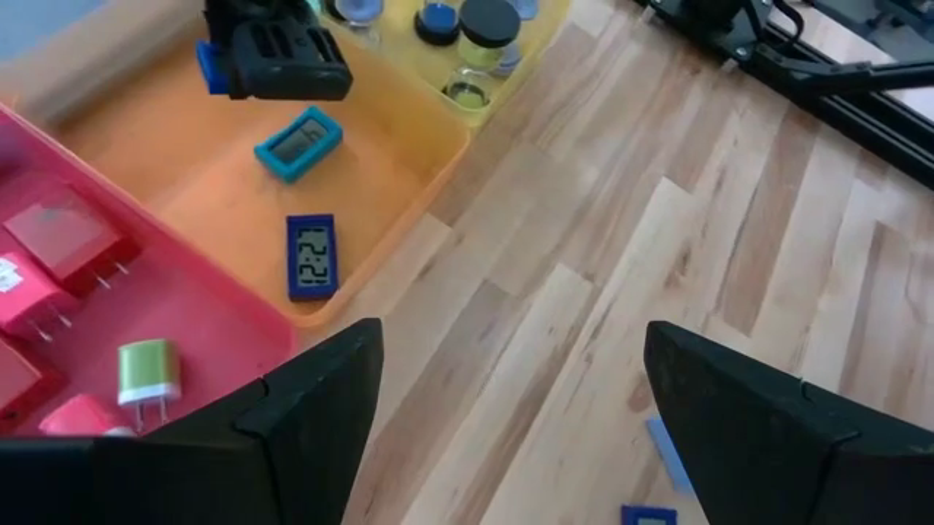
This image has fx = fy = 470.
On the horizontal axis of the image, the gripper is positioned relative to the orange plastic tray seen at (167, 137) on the right.
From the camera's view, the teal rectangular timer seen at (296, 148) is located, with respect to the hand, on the left.
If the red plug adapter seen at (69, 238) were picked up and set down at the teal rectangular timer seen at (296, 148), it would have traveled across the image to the right.
